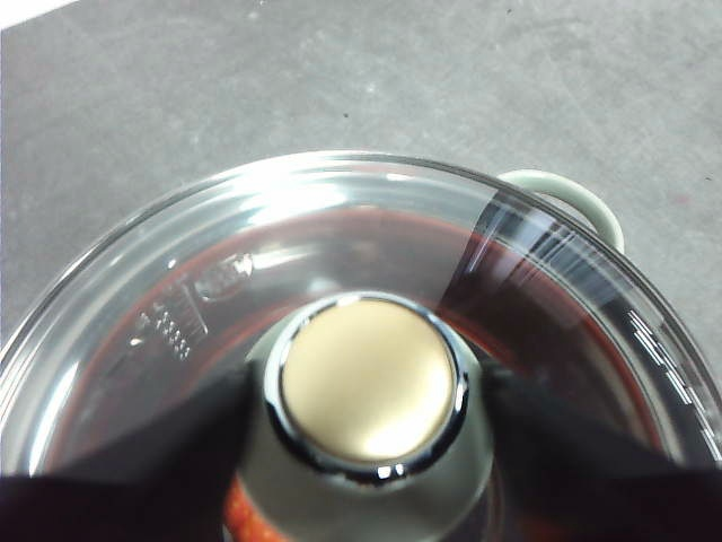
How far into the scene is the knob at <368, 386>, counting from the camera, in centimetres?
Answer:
11.6
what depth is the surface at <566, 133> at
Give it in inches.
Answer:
17.1
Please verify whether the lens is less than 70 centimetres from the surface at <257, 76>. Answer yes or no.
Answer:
yes
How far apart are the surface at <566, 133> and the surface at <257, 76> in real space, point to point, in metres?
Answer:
0.274
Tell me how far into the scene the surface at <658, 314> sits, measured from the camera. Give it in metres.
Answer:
0.192
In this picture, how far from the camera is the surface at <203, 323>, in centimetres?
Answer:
21.1
